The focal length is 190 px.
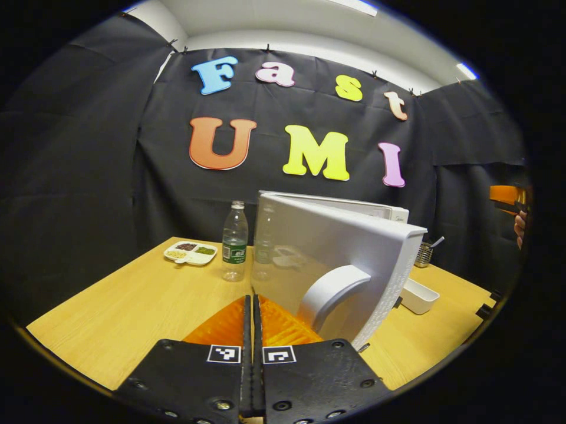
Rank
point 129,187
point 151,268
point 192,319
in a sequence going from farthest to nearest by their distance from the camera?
1. point 129,187
2. point 151,268
3. point 192,319

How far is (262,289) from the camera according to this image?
31.6 centimetres

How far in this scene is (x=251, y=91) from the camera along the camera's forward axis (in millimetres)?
773

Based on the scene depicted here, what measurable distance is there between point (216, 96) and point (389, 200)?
1088 mm

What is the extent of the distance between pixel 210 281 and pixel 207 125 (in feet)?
2.442

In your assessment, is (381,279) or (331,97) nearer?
(381,279)

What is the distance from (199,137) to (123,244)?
635 millimetres

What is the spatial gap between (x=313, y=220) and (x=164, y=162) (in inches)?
30.18

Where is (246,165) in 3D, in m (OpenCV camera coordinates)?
(-0.155, -0.232, 0.794)

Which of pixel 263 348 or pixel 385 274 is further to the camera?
pixel 385 274

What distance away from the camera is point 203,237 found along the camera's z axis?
75.0 cm

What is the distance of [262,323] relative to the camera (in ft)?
0.321

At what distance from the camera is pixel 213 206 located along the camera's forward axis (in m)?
0.753

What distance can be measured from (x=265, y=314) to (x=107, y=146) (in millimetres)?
815

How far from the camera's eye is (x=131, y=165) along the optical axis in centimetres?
58.3

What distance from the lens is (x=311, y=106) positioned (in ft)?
2.784

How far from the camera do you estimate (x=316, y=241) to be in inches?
7.04

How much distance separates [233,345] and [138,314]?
27.2 cm

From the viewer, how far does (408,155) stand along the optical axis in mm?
926

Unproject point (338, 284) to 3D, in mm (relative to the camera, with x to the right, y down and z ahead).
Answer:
(39, 56, 118)

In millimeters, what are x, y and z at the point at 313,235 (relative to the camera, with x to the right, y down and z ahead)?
(31, 27, 185)

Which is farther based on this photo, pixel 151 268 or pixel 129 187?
pixel 129 187

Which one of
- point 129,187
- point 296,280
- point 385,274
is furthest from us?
point 129,187
